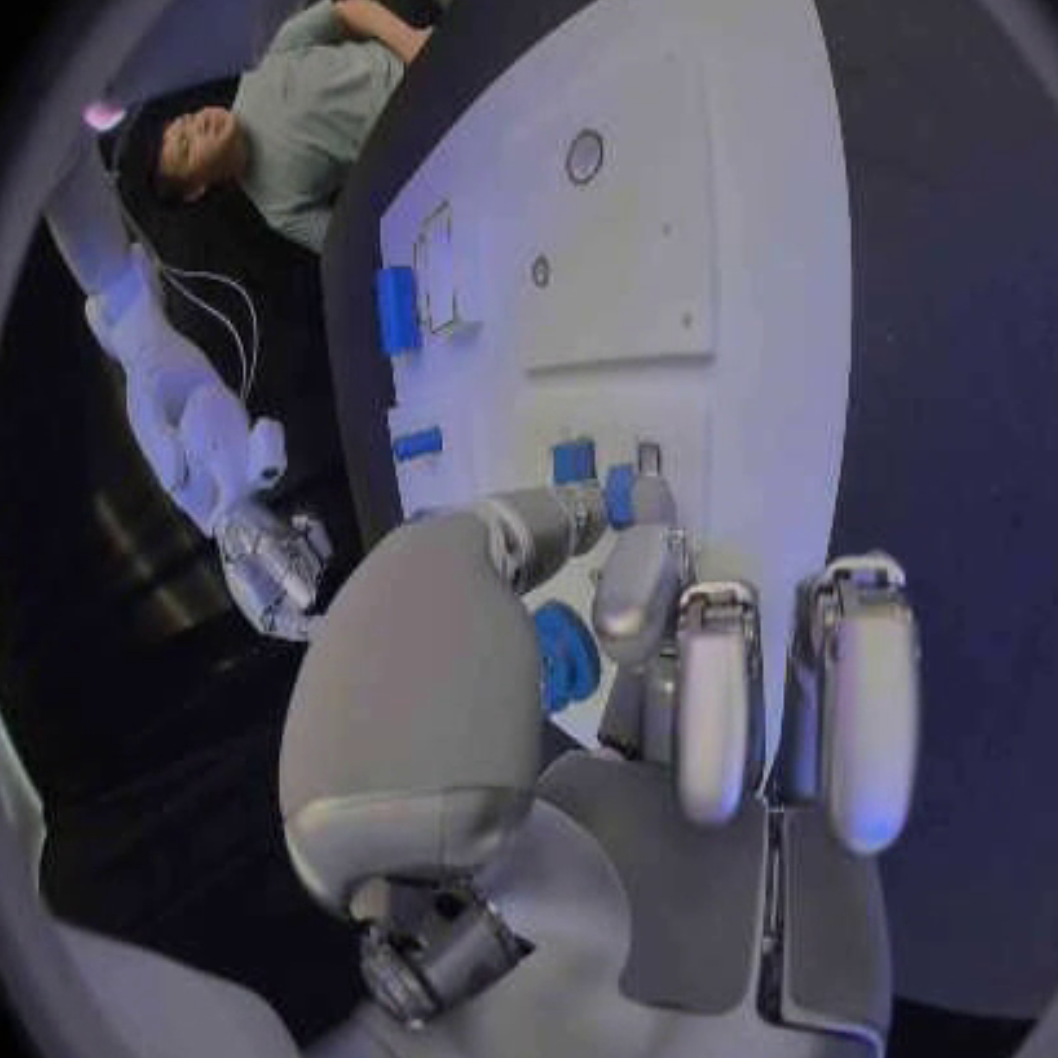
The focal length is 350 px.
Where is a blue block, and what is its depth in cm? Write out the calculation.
Pixel: (397, 288)
Endpoints: (393, 267), (402, 352)
Size in the image = sqrt((402 - 393)^2 + (352 - 267)^2) = 85 px
Physical size: about 5.9 cm
Depth = focal length * physical size / size in the image = 350 * 5.9 / 85 = 24.3 cm
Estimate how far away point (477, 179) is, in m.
0.171
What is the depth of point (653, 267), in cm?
12.5
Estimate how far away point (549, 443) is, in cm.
19.3
